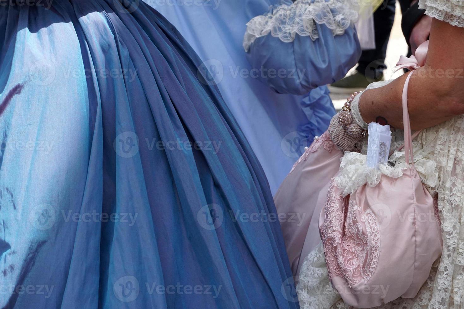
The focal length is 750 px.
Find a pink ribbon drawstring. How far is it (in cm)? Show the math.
Location: (411, 67)
Edges: (406, 163), (420, 44)
Span in pixels = √((420 - 406)² + (163 - 44)²) = 120 px
Real span ≈ 18.1 cm
Depth = focal length · real span / span in pixels = 750 · 18.1 / 120 = 113.1 cm
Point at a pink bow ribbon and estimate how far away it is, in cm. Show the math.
Location: (414, 58)
Edges: (396, 70), (428, 48)
Span in pixels = √((428 - 396)² + (70 - 48)²) = 39 px
Real span ≈ 5.9 cm
Depth = focal length · real span / span in pixels = 750 · 5.9 / 39 = 113.5 cm
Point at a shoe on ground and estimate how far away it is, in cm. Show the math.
Location: (352, 83)
Edges: (329, 89), (383, 77)
Span in pixels = √((383 - 329)² + (89 - 77)²) = 55 px
Real span ≈ 21.1 cm
Depth = focal length · real span / span in pixels = 750 · 21.1 / 55 = 287.7 cm
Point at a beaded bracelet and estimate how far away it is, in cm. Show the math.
Location: (349, 118)
Edges: (346, 98), (355, 136)
Span in pixels = √((355 - 346)² + (136 - 98)²) = 39 px
Real span ≈ 6.3 cm
Depth = focal length · real span / span in pixels = 750 · 6.3 / 39 = 121.2 cm
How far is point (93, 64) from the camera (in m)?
1.137
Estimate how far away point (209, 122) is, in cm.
120.3
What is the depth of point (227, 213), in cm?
114.6
